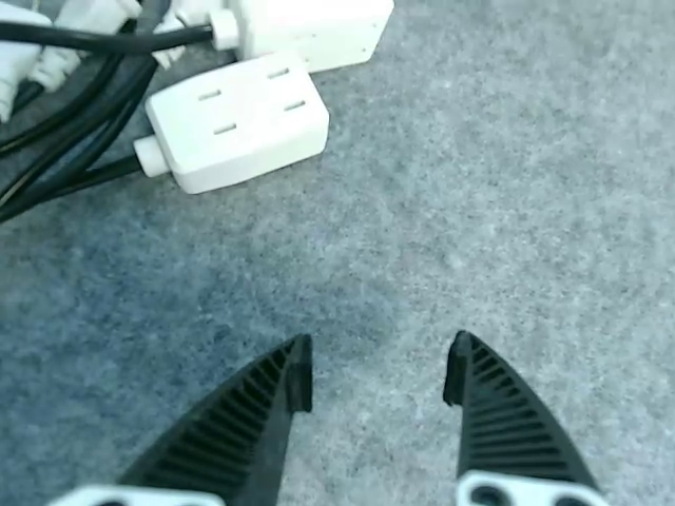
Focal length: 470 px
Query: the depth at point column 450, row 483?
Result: 14.5 centimeters
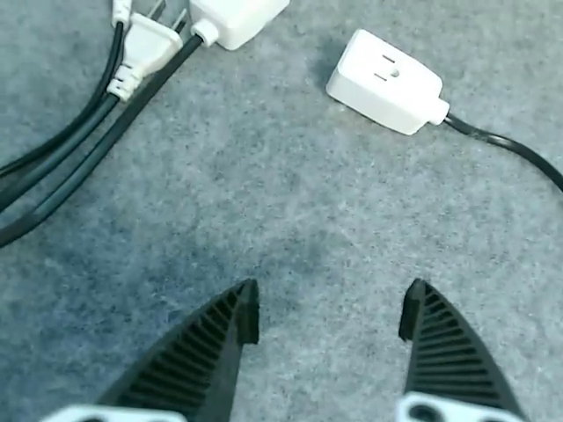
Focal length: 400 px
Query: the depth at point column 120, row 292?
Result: 15.0 centimeters
